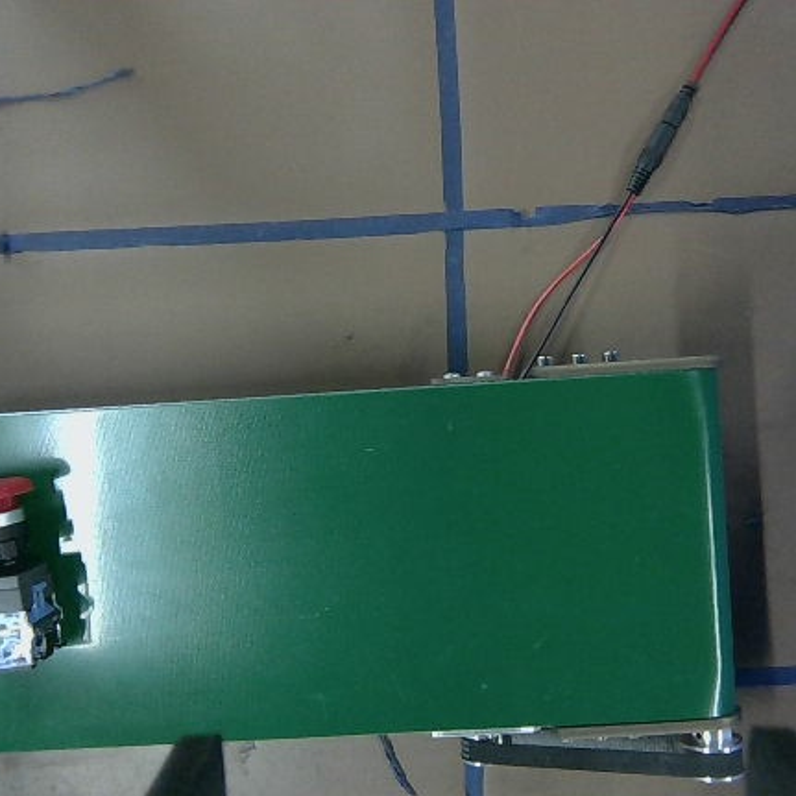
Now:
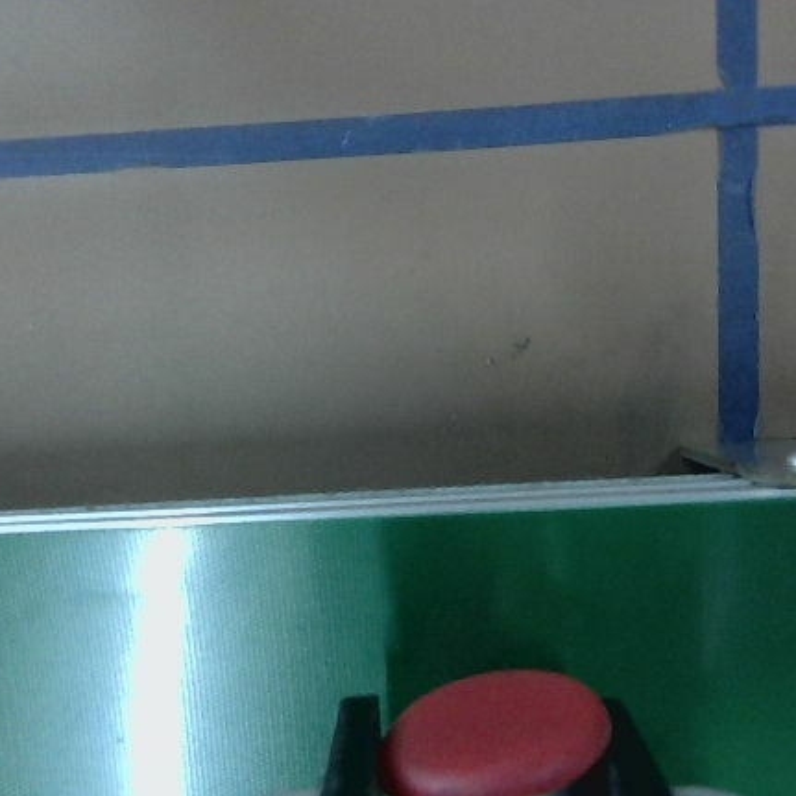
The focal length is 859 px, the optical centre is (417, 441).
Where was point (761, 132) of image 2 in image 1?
[465, 232]
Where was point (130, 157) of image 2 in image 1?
[148, 240]
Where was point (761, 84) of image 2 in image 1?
[465, 209]
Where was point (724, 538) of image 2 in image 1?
[411, 406]
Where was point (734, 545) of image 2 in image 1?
[415, 409]
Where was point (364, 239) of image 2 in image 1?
[269, 283]
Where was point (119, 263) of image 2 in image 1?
[141, 294]
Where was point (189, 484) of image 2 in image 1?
hidden
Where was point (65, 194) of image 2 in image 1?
[113, 259]
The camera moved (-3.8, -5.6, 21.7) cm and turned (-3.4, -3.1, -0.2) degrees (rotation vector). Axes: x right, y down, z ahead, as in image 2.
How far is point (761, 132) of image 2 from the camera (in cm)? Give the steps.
Same point in image 1: (465, 232)
Lens distortion: small
Corrected for the turn = (465, 232) rotated by (3.4, 3.1, 0.2) degrees = (514, 176)
Shift in x = 514 - 761 = -247 px
Pixels from centre = 514 - 417 = 97 px
Depth = (focal length * move right - pixels from centre * move ahead) / shift = (859 * (-3.8) - 97 * 21.7) / (-247) = (-3264.2 - 2104.9) / (-247) = -5369.1 / (-247) = 21.7 cm
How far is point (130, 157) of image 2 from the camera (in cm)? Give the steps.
Same point in image 1: (148, 240)
Lens distortion: small
Corrected for the turn = (148, 240) rotated by (3.4, 3.1, 0.2) degrees = (195, 188)
Shift in x = 195 - 130 = 65 px
Pixels from centre = 195 - 417 = -222 px
Depth = (focal length * move right - pixels from centre * move ahead) / shift = (859 * (-3.8) - (-222) * 21.7) / 65 = (-3264.2 - (-4817.4)) / 65 = 1553.2 / 65 = 23.9 cm
